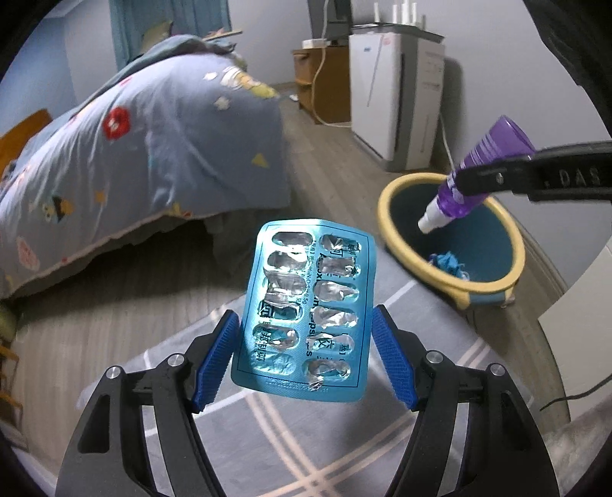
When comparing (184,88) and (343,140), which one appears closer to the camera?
(184,88)

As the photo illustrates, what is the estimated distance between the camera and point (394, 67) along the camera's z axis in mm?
554

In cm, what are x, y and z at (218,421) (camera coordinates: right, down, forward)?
(-9.3, 17.9, 18.9)

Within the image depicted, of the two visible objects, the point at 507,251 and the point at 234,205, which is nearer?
the point at 507,251

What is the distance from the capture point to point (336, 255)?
0.12 meters

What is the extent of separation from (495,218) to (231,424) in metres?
0.50

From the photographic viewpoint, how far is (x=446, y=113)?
70.6 cm

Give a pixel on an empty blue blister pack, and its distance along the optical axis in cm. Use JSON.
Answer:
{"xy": [306, 314], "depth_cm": 11.2}

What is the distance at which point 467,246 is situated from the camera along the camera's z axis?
407mm

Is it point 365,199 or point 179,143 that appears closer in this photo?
point 179,143

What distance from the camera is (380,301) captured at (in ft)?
0.87

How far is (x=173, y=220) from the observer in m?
0.50

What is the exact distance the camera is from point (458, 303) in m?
0.23

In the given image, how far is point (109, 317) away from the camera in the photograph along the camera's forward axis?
0.52 metres

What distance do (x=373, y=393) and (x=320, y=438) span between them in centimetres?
7.1

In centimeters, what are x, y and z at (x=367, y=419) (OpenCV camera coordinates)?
(6.1, 16.5, 18.4)

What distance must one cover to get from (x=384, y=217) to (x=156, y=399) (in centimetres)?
31.7

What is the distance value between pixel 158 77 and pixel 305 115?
1302 millimetres
